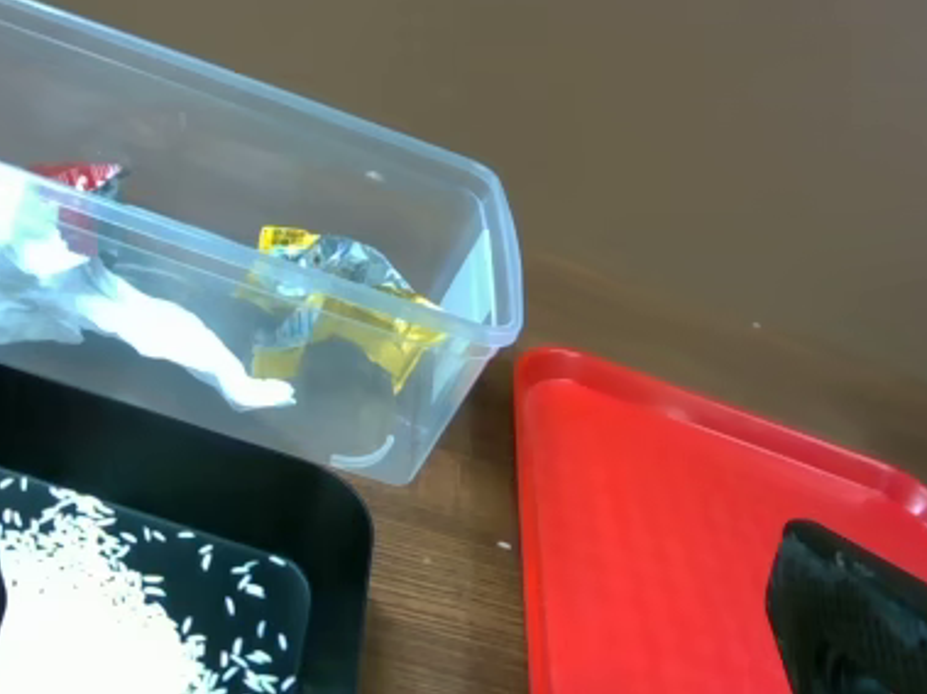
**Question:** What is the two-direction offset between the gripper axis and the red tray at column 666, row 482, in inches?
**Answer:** 5.8 inches right and 8.3 inches down.

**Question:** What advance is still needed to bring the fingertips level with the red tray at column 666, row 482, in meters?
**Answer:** About 0.264 meters.

